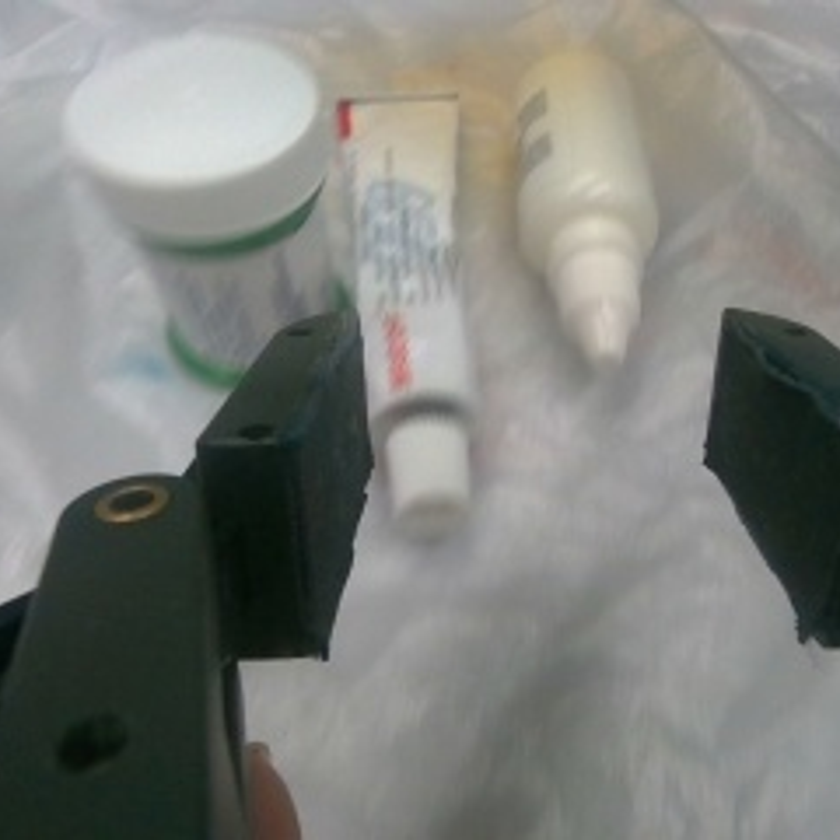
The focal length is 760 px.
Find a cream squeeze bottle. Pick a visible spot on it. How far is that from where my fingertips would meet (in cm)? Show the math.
Where the fingertips would meet: at (534, 387), depth ~ 10.8 cm
Cream squeeze bottle: at (582, 187), depth ~ 16.9 cm
Ahead = object depth - fingertip depth = 16.9 - 10.8 = 6.1 cm
Right of the fingertips ~ 1.3 cm
Down from the fingertips ~ -4.7 cm
Distance = sqrt(ahead**2 + right**2 + down**2) = sqrt(6.1**2 + 1.3**2 + (-4.7)**2) = 7.8 cm
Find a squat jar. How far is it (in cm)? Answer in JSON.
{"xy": [204, 187], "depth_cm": 12.0}
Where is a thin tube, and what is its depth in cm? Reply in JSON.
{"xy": [404, 299], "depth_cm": 15.9}
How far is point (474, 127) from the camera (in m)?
0.206
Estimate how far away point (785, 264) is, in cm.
18.4
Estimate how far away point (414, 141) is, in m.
0.193
